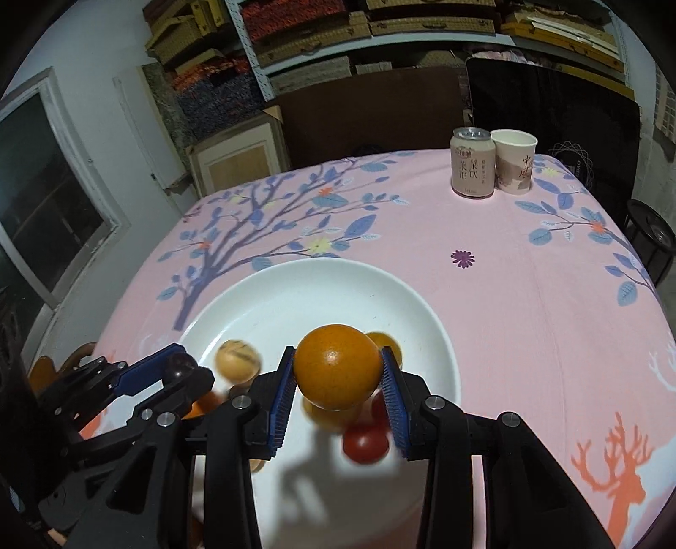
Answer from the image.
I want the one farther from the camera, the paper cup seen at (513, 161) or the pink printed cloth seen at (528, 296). The paper cup.
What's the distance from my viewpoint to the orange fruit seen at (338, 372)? 9.4 cm.
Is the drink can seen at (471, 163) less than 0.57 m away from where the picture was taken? Yes.
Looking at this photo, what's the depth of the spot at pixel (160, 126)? 101.9 cm.
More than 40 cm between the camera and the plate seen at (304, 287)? No.
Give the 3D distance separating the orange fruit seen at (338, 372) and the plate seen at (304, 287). 16.9 cm.
